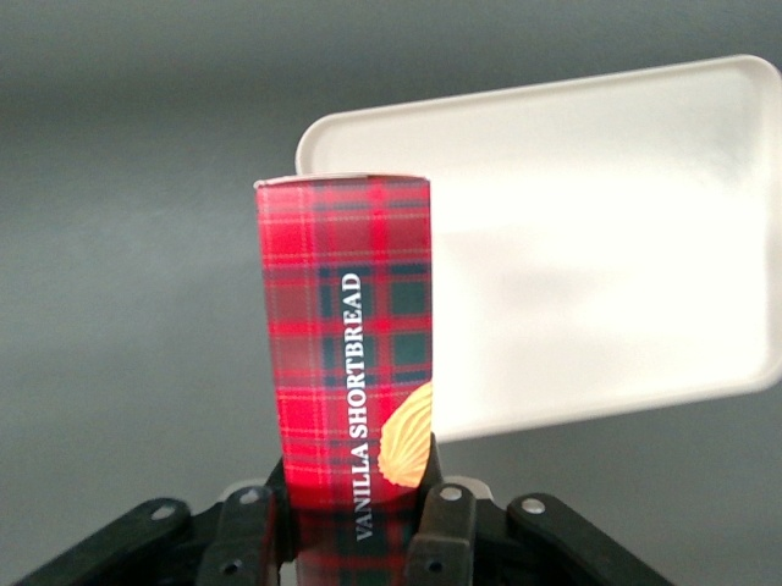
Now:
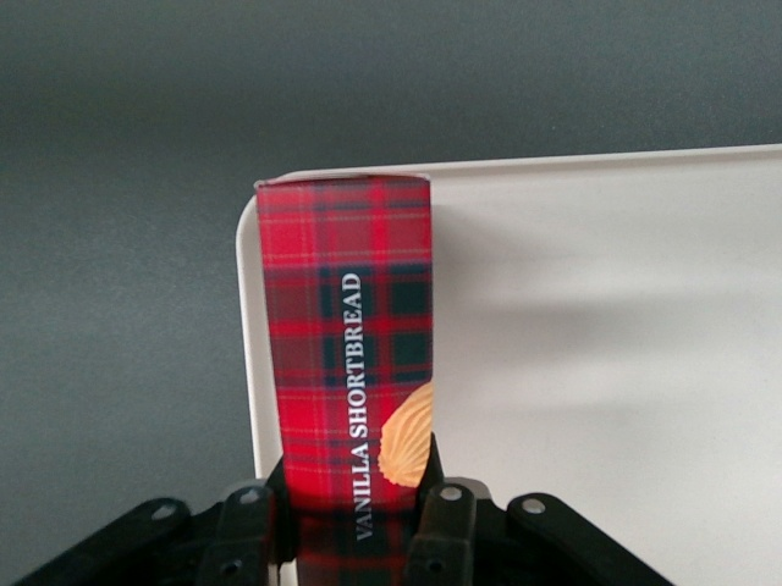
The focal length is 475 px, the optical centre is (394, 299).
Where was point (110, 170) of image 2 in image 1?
[211, 122]
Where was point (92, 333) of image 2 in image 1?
[211, 229]
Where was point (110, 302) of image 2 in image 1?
[220, 207]
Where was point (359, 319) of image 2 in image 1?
moved
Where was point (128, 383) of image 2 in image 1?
[237, 259]
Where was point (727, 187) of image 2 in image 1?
[611, 101]
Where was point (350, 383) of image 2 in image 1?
moved
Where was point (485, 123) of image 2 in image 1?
[449, 71]
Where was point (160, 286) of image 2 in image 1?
[250, 195]
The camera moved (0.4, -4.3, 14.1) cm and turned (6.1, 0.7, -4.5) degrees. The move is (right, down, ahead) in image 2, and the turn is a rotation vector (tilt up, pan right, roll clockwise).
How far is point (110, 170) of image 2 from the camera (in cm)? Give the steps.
In image 1: (211, 122)
Lens distortion: small
With the camera's turn undone = (211, 122) rotated by (-6.1, -0.7, 4.5) degrees = (223, 163)
Disparity in x = 223 - 110 = 113 px
Pixels from centre = 223 - 394 = -171 px
Depth = (focal length * move right - pixels from centre * move ahead) / disparity = (475 * 0.4 - (-171) * 14.1) / 113 = (190 - (-2411.1)) / 113 = 2601.1 / 113 = 23.0 cm
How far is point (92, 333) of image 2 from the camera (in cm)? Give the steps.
In image 1: (211, 229)
Lens distortion: small
With the camera's turn undone = (211, 229) rotated by (-6.1, -0.7, 4.5) degrees = (211, 266)
Disparity in x = 211 - 92 = 119 px
Pixels from centre = 211 - 394 = -183 px
Depth = (focal length * move right - pixels from centre * move ahead) / disparity = (475 * 0.4 - (-183) * 14.1) / 119 = (190 - (-2580.3)) / 119 = 2770.3 / 119 = 23.3 cm
